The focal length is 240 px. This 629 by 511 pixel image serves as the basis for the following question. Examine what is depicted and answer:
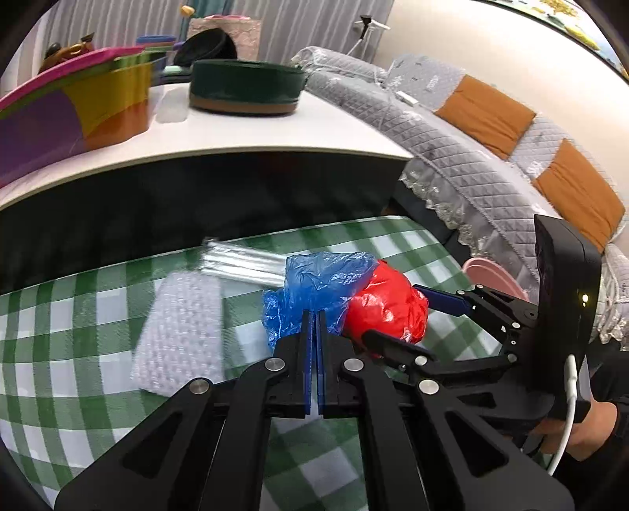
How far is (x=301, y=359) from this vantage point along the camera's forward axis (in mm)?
83

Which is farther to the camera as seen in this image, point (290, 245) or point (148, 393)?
point (290, 245)

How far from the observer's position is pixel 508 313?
140 mm

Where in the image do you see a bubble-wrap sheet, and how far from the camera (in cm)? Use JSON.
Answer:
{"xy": [181, 330], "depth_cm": 12.8}

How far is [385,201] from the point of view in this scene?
31.3 centimetres

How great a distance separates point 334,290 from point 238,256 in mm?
121

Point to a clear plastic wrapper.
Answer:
[240,261]

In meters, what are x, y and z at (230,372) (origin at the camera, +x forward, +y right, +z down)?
(0.150, -0.060, 0.082)

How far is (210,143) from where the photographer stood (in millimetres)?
159

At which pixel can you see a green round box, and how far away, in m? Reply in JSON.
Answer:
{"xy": [244, 86], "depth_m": 0.194}

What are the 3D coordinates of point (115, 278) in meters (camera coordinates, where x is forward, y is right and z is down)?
(0.160, -0.176, 0.020)

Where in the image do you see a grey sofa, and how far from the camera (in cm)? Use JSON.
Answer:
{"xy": [451, 137], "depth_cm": 65.5}

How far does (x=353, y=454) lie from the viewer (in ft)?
0.418

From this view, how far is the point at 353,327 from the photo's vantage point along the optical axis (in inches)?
6.55

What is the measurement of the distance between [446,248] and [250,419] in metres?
0.904

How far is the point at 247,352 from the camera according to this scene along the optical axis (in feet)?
0.539

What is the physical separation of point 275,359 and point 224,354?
10.0 cm

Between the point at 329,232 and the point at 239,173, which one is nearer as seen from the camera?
the point at 239,173

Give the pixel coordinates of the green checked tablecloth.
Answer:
[79,326]

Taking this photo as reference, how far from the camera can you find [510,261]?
56.5cm

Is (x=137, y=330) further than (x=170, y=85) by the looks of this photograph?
No

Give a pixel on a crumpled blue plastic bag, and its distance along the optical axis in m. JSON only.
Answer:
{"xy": [318, 286], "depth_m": 0.122}

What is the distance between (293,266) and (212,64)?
22.4 centimetres
